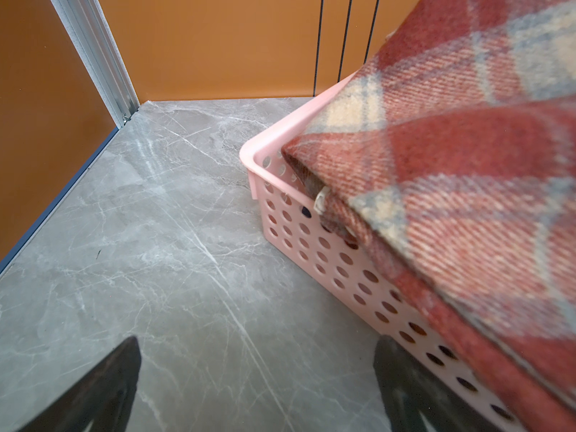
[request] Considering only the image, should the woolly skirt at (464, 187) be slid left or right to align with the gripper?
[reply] left
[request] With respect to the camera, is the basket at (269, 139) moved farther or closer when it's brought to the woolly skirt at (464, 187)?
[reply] closer
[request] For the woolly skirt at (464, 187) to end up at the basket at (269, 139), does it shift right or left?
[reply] left
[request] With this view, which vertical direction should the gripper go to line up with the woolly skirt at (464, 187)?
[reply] up
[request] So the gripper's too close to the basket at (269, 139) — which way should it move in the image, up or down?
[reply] down
